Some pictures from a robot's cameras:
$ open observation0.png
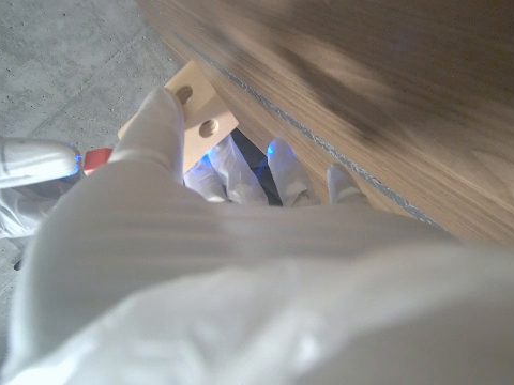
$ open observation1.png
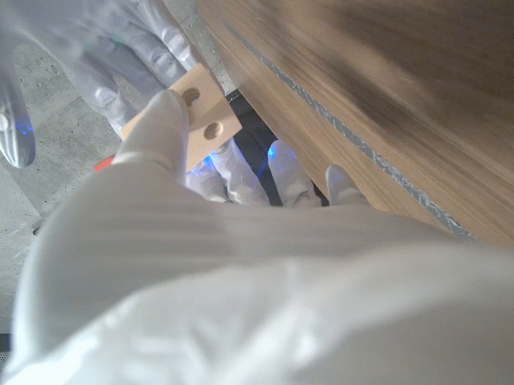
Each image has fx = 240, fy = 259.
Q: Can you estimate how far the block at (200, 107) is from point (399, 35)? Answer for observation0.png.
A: 10.6 cm
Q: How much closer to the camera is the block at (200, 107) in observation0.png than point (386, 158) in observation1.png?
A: 10.0 cm
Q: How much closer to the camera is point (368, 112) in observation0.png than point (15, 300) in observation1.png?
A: 83.5 cm
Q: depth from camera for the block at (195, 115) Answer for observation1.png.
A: 13.9 cm
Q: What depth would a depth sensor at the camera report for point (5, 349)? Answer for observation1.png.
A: 111.1 cm
